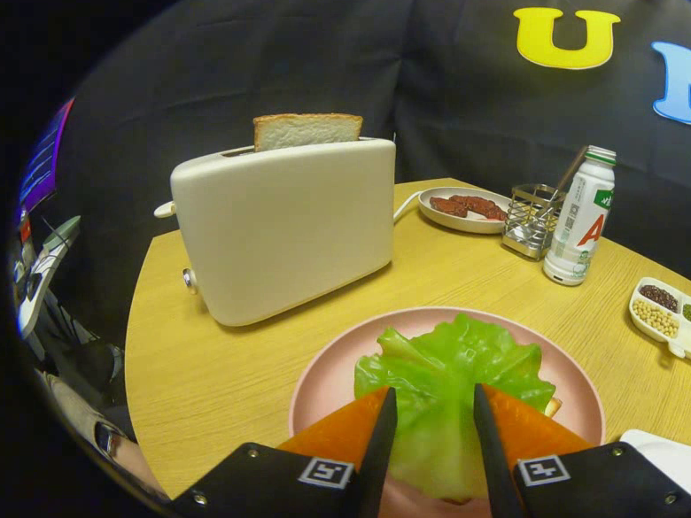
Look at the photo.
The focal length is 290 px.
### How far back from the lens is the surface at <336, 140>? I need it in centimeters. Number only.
24.9

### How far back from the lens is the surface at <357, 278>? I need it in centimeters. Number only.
32.6

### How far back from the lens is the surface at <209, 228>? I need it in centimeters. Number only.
21.3

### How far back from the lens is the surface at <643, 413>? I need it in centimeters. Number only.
10.5

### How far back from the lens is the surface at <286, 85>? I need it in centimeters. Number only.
75.0

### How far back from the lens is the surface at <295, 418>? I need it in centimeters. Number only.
15.1

